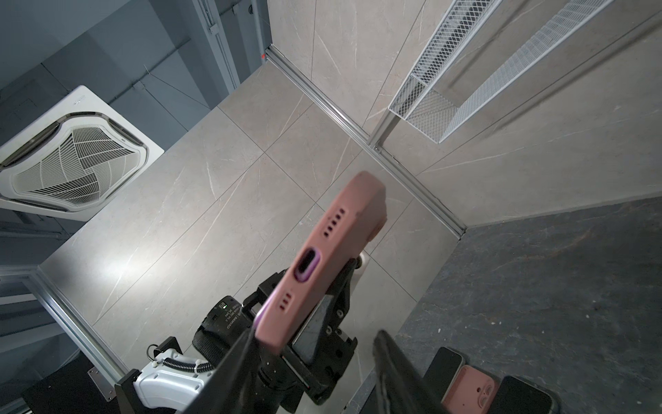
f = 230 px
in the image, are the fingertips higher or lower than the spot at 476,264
In the image, the fingertips appear lower than the spot at 476,264.
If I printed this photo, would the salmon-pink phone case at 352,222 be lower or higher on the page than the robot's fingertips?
In the photo, the salmon-pink phone case at 352,222 appears higher than the robot's fingertips.
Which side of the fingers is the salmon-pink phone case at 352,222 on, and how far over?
13 millimeters right or so.
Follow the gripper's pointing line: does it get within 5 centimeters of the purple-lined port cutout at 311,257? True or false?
True.
